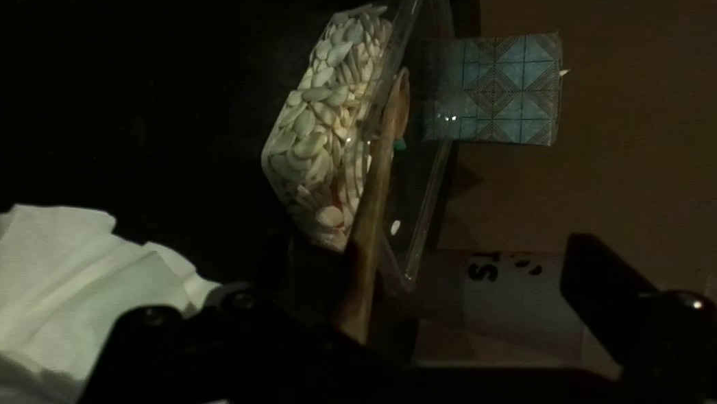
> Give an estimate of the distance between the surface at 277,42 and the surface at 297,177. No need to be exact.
8 cm
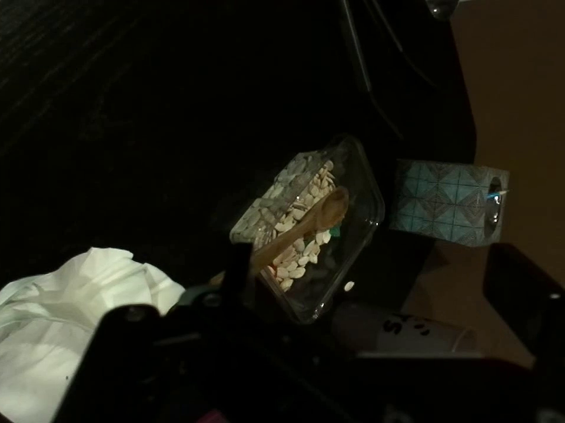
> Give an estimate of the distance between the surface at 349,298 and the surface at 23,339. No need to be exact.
41 cm
